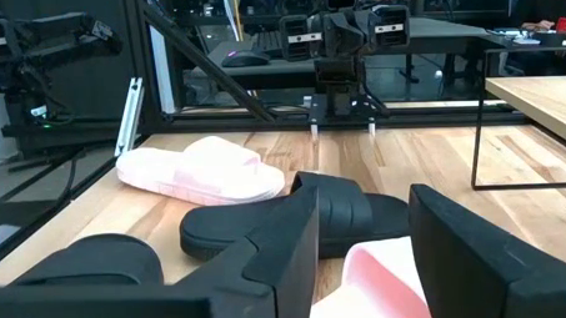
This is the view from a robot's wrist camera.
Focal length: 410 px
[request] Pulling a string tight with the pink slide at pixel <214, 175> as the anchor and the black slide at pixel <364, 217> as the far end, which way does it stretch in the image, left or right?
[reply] right
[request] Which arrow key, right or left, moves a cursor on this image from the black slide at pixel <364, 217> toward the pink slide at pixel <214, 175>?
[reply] left
